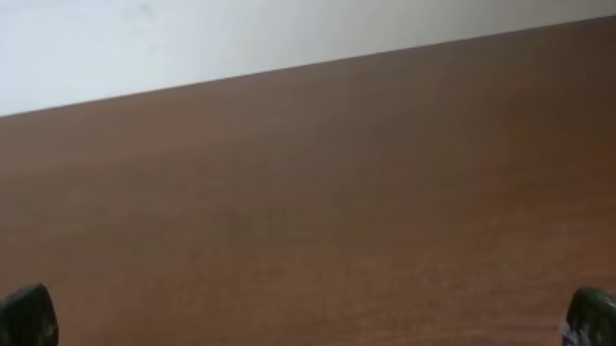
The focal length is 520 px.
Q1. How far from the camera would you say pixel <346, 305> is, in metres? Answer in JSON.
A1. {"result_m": 0.318}

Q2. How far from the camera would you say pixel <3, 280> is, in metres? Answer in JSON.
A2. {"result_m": 0.375}

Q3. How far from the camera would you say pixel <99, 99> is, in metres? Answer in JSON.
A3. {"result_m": 0.617}

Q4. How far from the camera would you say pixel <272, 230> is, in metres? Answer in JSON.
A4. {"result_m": 0.383}

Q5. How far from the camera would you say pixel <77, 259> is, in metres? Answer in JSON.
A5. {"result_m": 0.383}

